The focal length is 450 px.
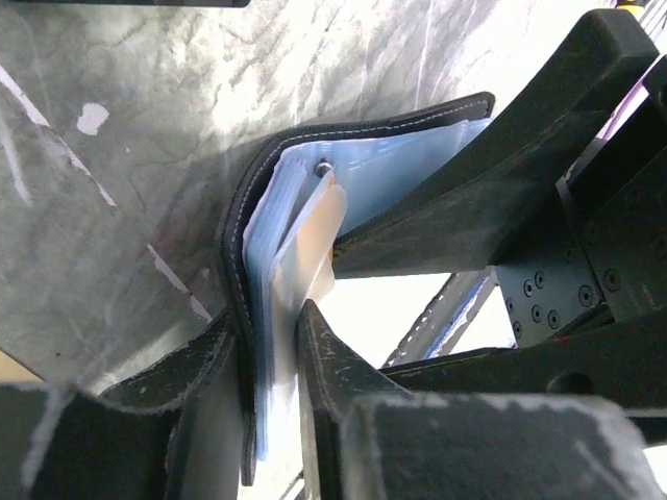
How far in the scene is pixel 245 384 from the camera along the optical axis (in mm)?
118

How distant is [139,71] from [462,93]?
177 mm

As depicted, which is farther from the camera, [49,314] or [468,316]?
[468,316]

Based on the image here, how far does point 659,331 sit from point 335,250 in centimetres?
9.4

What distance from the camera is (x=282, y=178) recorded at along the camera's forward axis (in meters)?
0.134

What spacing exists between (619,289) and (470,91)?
143mm

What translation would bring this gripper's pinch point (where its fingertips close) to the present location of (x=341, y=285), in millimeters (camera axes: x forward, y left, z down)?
(70, -23, -1)

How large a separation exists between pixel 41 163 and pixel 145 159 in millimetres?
24

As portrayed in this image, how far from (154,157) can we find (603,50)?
0.114 meters

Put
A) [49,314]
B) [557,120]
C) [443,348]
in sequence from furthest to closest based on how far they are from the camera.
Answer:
[443,348] > [557,120] > [49,314]

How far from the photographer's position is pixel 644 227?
0.399ft

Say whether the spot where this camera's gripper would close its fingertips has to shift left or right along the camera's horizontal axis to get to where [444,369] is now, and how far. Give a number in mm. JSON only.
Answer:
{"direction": "right", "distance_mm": 50}

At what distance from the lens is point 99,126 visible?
0.312ft

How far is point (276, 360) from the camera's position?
13.2cm

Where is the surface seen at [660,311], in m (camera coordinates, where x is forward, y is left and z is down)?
(0.096, -0.066, 0.013)

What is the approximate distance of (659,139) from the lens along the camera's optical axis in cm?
12.7

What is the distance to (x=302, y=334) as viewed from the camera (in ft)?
0.354

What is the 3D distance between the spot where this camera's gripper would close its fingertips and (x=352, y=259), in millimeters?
36

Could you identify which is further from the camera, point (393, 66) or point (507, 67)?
point (507, 67)

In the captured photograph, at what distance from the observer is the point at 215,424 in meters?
0.072

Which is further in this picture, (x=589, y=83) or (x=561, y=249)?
(x=561, y=249)

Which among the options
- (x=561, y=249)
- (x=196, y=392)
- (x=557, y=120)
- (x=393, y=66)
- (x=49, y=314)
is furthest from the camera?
(x=393, y=66)

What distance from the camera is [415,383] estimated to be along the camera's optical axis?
13.0 cm

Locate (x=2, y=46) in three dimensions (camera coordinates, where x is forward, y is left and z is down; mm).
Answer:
(75, 60, -37)

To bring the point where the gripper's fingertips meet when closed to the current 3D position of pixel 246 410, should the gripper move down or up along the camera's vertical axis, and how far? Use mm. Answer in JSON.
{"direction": "down", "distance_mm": 26}

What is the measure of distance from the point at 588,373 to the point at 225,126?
0.108m

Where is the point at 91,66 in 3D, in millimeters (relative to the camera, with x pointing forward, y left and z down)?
(89, 50, -38)
